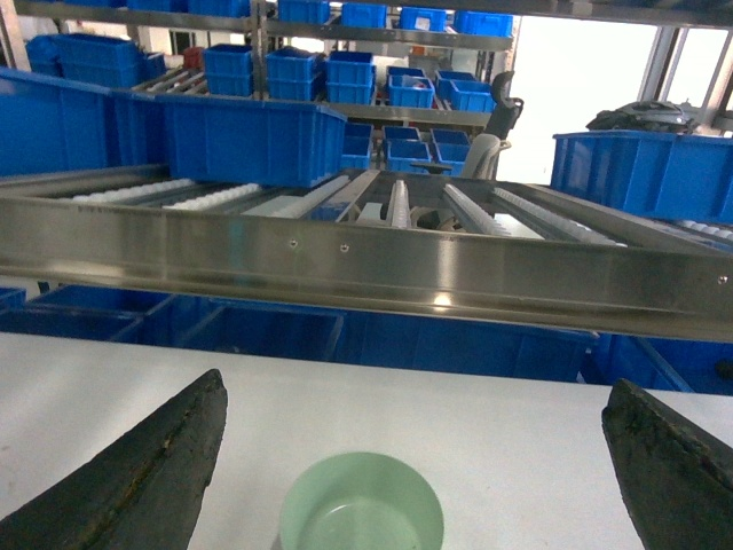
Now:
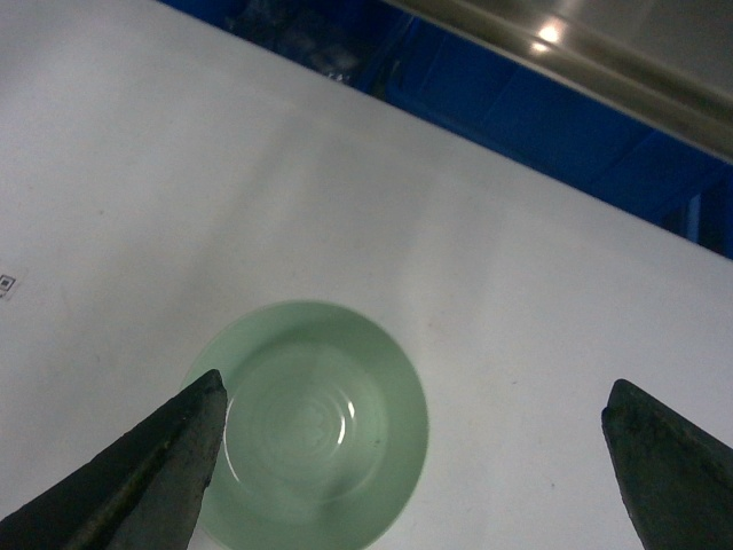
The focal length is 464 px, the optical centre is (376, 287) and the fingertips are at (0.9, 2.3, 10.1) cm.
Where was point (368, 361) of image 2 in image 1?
[389, 498]
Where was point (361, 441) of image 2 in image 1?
out of view
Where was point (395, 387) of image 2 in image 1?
[414, 506]
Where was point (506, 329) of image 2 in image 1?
[468, 461]
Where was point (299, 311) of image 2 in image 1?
[334, 466]
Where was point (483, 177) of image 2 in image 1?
[418, 384]
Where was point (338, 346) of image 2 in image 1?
[366, 495]
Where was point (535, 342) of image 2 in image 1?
[489, 464]
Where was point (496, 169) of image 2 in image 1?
[424, 378]
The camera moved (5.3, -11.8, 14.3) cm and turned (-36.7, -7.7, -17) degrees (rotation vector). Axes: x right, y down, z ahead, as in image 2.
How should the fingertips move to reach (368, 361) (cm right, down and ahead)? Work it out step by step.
Same point in image 1: (389, 498)
Lens distortion: small
With the camera's turn undone = (389, 498) rotated by (36.7, 7.7, 17) degrees = (435, 195)
Parallax in y = 195 - 361 = -166 px
Pixels from centre = 195 - 287 = -92 px
Depth = (focal length * move down - pixels from centre * move ahead) / parallax = (464 * (-11.8) - (-92) * 14.3) / (-166) = (-5475.2 - (-1315.6)) / (-166) = -4159.6 / (-166) = 25.1 cm
Right of the camera = (x - centre x) * depth / focal length = (368 - 376) * 25.1 / 464 = -0.4 cm
Down from the camera = (y - centre y) * depth / focal length = (361 - 287) * 25.1 / 464 = 4.0 cm
From the fingertips = (right, down, depth) - fingertips = (-0.4, 4.0, 25.1) - (0.9, 2.3, 10.1) = (-1.3, 1.7, 15.0) cm
Between the fingers? no
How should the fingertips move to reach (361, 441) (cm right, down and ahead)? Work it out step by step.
Same point in image 1: out of view, so can't triangulate
Estimated depth ≈ 24.3 cm
Right of the camera = (x - centre x) * depth / focal length = (361 - 376) * 24.3 / 464 = -0.8 cm
Down from the camera = (y - centre y) * depth / focal length = (441 - 287) * 24.3 / 464 = 8.1 cm
From the fingertips = (right, down, depth) - fingertips = (-0.8, 8.1, 24.3) - (0.9, 2.3, 10.1) = (-1.7, 5.8, 14.2) cm
Between the fingers? no
